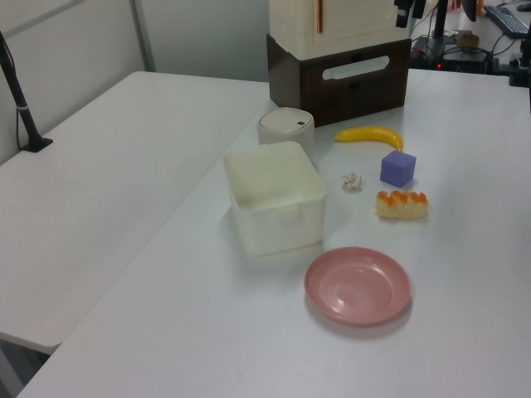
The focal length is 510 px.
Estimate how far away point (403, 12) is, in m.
1.012
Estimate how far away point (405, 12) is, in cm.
101.2
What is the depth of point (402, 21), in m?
1.021
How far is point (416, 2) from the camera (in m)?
1.086
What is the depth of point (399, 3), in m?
0.992
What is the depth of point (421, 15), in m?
1.093
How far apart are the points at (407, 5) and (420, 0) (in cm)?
11.4
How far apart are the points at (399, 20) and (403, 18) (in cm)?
0.9
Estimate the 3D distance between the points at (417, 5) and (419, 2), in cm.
0.6
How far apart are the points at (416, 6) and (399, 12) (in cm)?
10.0
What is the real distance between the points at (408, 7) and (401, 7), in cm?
1.8
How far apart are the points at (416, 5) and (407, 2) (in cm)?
11.6
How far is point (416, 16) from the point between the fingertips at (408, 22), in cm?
4.4
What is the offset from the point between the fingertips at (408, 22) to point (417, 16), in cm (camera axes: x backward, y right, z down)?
-2.7, 2.7, -2.2
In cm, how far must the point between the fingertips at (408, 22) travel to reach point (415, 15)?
4.5
